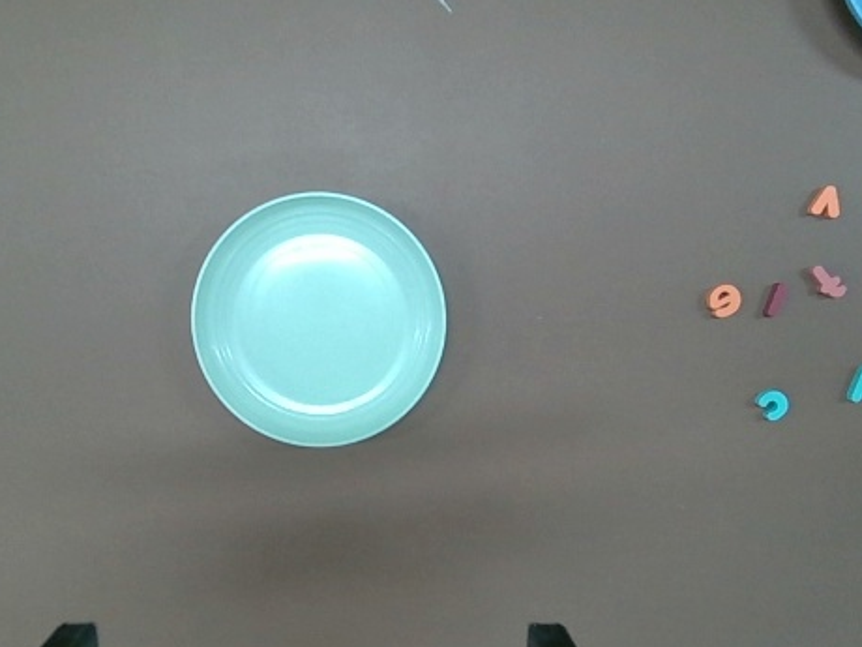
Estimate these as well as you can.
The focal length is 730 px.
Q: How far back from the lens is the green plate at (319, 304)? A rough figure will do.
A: The depth is 0.58 metres.
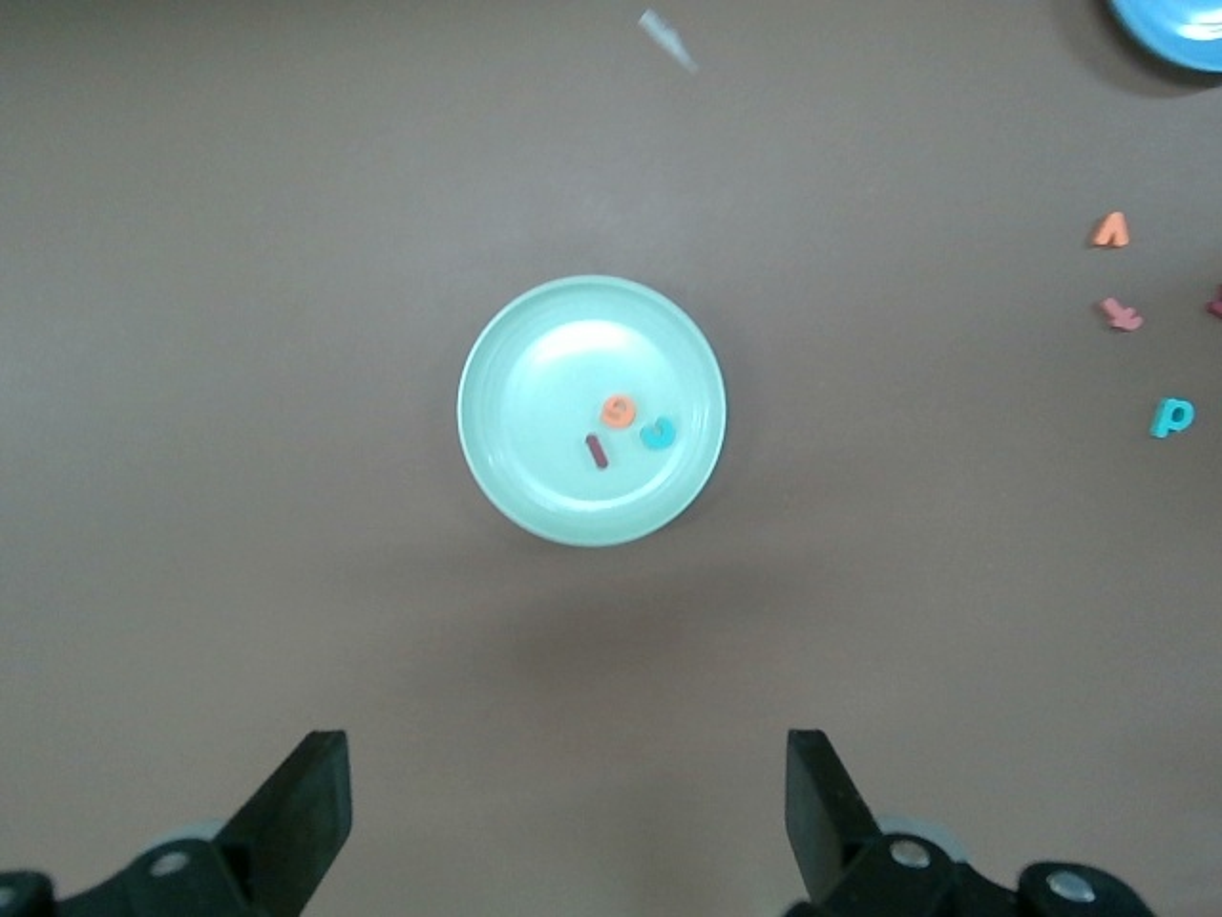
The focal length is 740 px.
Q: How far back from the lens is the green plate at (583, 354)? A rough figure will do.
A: The depth is 0.56 metres.
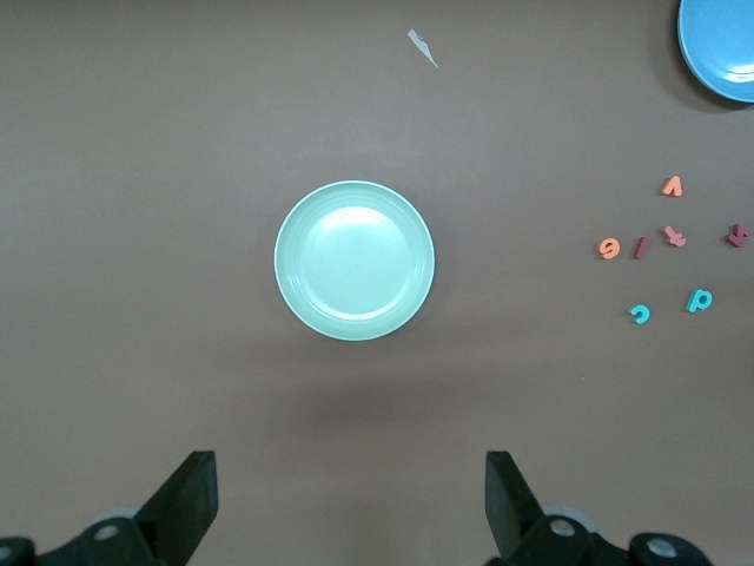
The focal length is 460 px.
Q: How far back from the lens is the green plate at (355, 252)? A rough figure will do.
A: The depth is 0.58 metres.
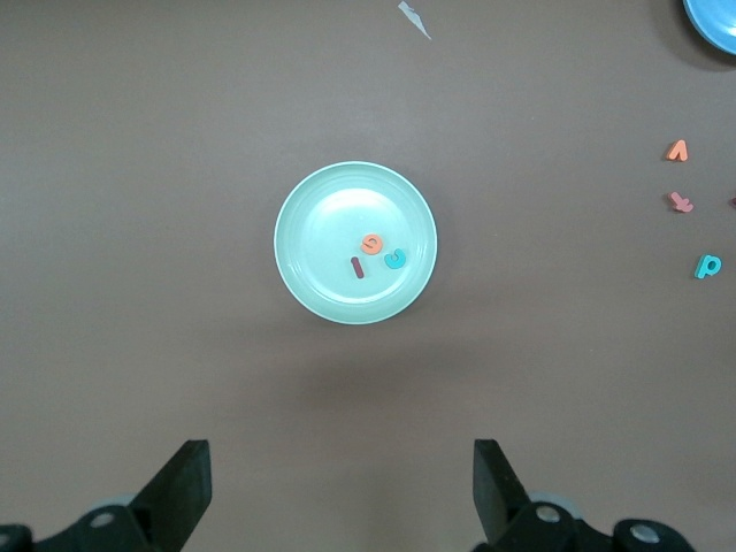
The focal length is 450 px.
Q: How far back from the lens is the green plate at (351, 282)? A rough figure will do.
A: The depth is 0.56 metres.
